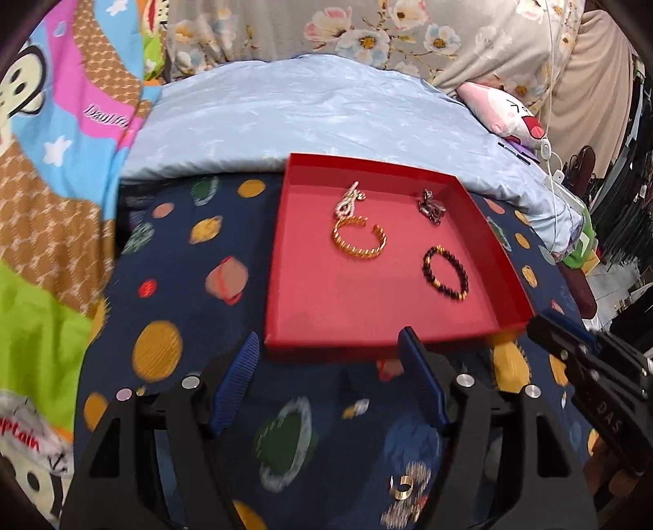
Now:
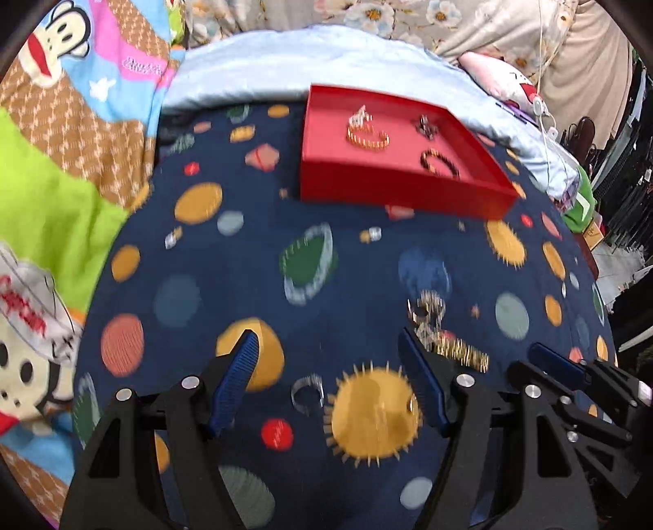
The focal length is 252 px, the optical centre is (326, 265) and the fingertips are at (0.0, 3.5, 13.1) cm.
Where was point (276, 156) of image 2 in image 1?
[242, 277]
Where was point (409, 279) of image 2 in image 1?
[396, 453]
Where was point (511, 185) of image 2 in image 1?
[527, 299]
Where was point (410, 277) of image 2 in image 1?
[397, 451]
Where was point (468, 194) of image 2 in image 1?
[478, 338]
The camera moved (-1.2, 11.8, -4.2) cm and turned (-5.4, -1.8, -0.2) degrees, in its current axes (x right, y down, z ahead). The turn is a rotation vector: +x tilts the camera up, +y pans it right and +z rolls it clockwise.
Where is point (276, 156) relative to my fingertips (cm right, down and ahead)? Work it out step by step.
Same point in image 1: (242, 277)
Lens distortion: too large to triangulate
Depth by eye: about 27.2 cm
Right of the camera: about -5.9 cm
Down from the camera: about -12.8 cm
Offset = (right, down, depth) - fingertips = (-5.9, -12.8, 27.2) - (0.0, 3.5, 13.1) = (-5.9, -16.3, 14.1) cm
Between the fingers? no
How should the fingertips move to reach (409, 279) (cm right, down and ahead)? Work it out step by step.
Same point in image 1: (396, 453)
Lens distortion: too large to triangulate
Depth by eye: about 19.9 cm
Right of the camera: about 6.9 cm
Down from the camera: about 1.2 cm
Offset = (right, down, depth) - fingertips = (6.9, 1.2, 19.9) - (0.0, 3.5, 13.1) = (6.9, -2.3, 6.8) cm
Between the fingers? no
